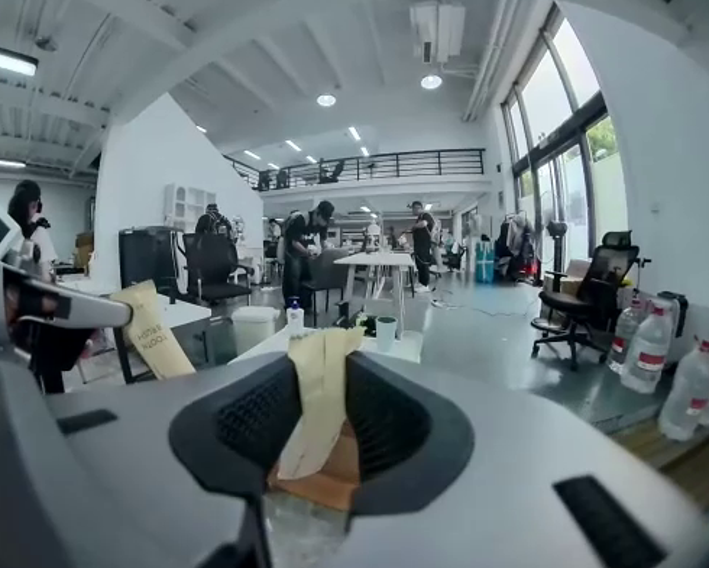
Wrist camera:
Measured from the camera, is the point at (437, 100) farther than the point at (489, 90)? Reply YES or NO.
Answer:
YES.
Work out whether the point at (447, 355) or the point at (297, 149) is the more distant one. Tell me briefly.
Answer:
The point at (297, 149) is the farther one.
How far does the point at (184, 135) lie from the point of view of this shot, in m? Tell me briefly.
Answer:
About 2.68 metres from the camera.
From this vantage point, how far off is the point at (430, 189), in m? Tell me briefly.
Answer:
5.57 metres or so.
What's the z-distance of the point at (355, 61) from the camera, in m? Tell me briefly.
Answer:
The depth is 3.92 metres.
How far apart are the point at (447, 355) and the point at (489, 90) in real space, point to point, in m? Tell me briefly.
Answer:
roughly 5.99 metres
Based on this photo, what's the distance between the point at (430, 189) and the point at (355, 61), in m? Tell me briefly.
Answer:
Roughly 4.05 metres.
